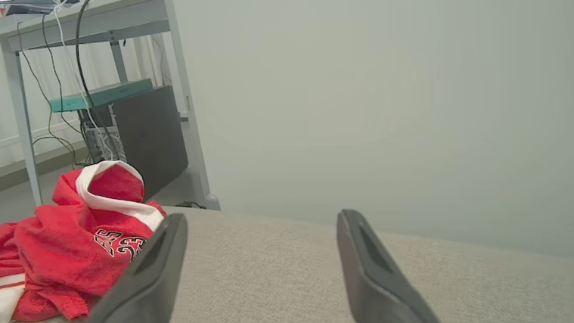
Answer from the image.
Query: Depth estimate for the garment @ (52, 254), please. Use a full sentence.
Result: From the lens, the garment @ (52, 254) is about 0.330 meters away.
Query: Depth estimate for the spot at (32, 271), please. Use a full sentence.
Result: From the lens, the spot at (32, 271) is about 0.330 meters away.
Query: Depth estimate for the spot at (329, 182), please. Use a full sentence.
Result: From the lens, the spot at (329, 182) is about 0.787 meters away.
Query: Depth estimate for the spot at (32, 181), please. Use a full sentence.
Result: From the lens, the spot at (32, 181) is about 1.500 meters away.
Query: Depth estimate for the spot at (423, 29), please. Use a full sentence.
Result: From the lens, the spot at (423, 29) is about 0.630 meters away.
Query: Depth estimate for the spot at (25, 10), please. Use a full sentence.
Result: From the lens, the spot at (25, 10) is about 1.103 meters away.
